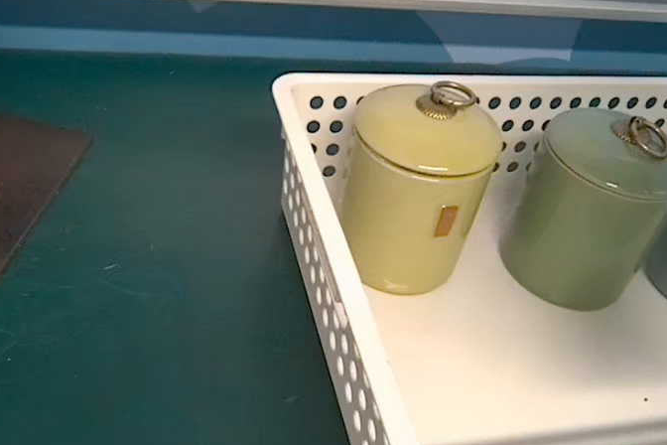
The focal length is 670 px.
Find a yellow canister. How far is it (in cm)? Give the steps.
Position in the image: (427, 135)
Opposite edges: (347, 176), (483, 195)
Span in pixels = √((483 − 347)² + (195 − 176)²) = 137 px
True span ≈ 7.0 cm
Distance = focal length × true span / span in pixels = 670 × 7.0 / 137 = 34.2 cm
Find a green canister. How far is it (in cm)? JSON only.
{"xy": [612, 177], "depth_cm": 33.7}
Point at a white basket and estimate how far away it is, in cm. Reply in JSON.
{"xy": [539, 425], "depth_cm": 32.7}
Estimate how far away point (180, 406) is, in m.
0.312
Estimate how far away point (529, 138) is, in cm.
44.1
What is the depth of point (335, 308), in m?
0.304
